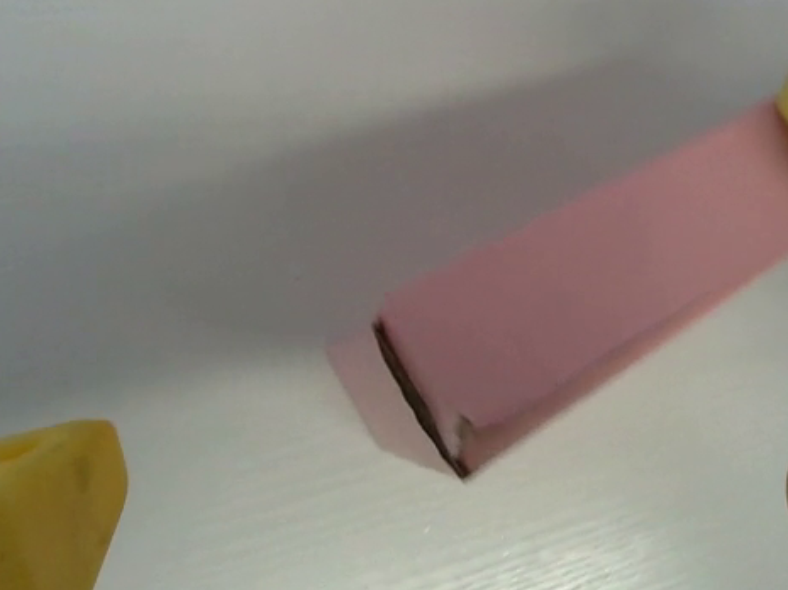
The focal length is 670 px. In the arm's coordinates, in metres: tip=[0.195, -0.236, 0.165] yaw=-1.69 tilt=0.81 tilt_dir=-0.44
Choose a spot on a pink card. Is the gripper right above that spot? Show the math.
Pink card: at (485, 346)
Spot straight below the gripper: (318, 433)
Gap right in the image ≈ 0.022 m
Gap up in the image ≈ 0.021 m
Image right, in the arm's axes = (cos(yaw), sin(yaw)) = (cos(-1.69), sin(-1.69)) = (-0.119, -0.993)
Image up, in the arm's axes = (-sin(yaw), cos(yaw)) = (0.993, -0.119)
Move = gap right · image right + gap up · image up = 0.022 · (-0.119, -0.993) + 0.021 · (0.993, -0.119) = (0.018, -0.024) m
Goal = tip + move = (0.195, -0.236) + (0.018, -0.024) = (0.213, -0.260) m
Distance to move = √(0.018² + (-0.024)²) = 0.030 m
Lined up (within 0.02 m)? 0.030 ≥ 0.02, so no
